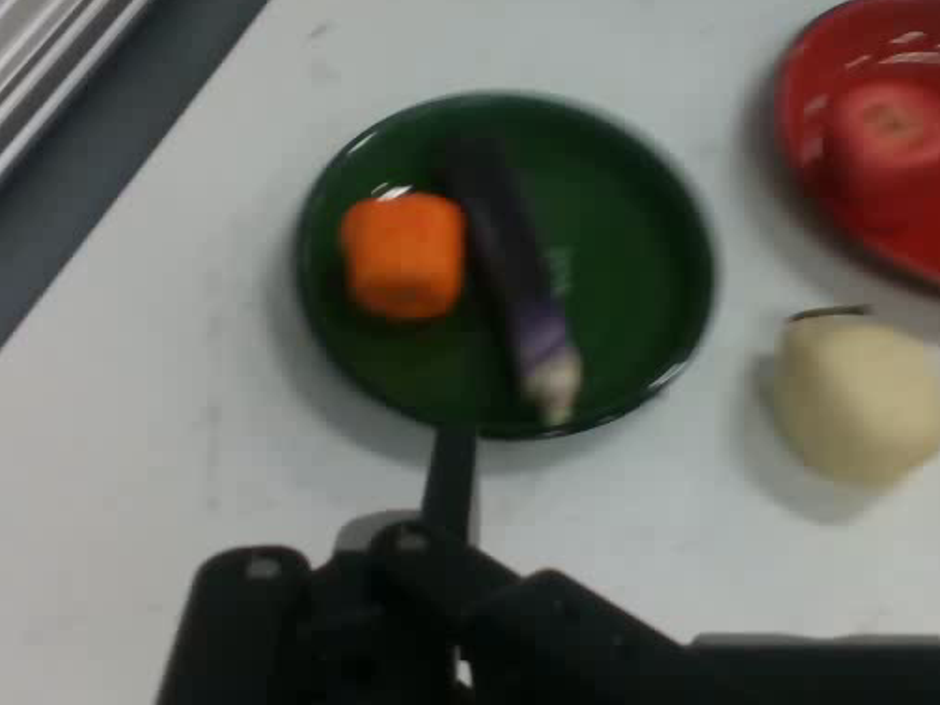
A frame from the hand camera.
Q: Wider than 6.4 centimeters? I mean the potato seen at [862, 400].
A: yes
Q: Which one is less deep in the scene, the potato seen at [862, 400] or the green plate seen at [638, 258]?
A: The nearer one is the potato.
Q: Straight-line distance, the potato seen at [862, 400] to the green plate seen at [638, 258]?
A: Somewhere around 5.8 inches.
